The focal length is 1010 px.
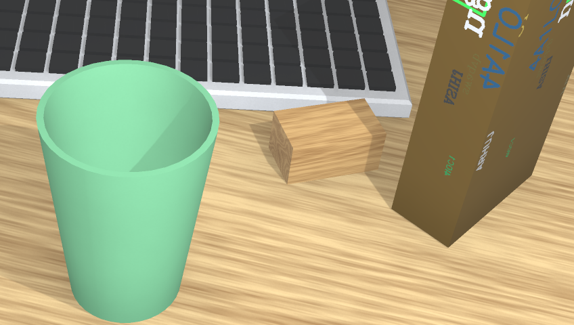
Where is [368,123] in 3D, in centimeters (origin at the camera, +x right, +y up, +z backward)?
(4.6, 2.2, -56.9)

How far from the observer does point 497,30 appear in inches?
17.93

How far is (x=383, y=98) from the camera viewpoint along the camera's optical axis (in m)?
0.609

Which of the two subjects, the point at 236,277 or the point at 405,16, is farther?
the point at 405,16

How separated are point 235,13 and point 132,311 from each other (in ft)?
0.805

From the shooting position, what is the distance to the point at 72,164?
0.403 m

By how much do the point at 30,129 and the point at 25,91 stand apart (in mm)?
27

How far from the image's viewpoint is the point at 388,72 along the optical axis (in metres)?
0.624

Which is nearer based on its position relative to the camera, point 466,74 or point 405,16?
point 466,74

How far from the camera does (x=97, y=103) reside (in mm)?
461

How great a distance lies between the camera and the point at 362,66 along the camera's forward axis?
63.1 centimetres

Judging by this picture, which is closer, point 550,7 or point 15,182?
point 550,7

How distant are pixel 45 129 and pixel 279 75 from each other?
218mm

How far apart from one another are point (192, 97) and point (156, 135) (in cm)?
3.4

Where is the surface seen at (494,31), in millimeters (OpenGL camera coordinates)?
(93, 59, -457)

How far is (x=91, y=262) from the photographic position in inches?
17.67

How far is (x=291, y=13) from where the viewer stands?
2.162ft
